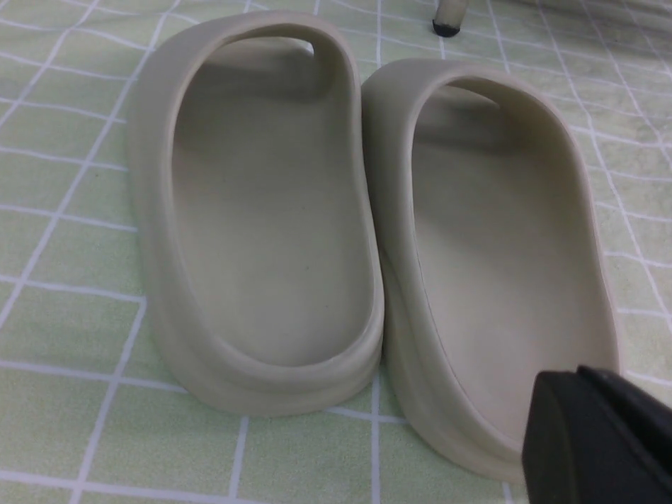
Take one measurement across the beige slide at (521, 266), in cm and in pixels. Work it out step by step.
True size ≈ 9.4 cm
Endpoints: (383, 281), (601, 258)
Apparent size = √((601 - 383)² + (281 - 258)²) = 219 px
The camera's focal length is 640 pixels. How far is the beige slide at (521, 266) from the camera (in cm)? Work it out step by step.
Distance from the camera = focal length · true size / apparent size = 640 · 9.4 / 219 = 27.5 cm
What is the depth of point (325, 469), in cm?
22.2
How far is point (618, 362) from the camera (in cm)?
23.9
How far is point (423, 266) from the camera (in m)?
0.272
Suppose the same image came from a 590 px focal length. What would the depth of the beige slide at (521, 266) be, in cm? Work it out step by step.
Distance from the camera = focal length · true size / apparent size = 590 · 9.4 / 219 = 25.3 cm
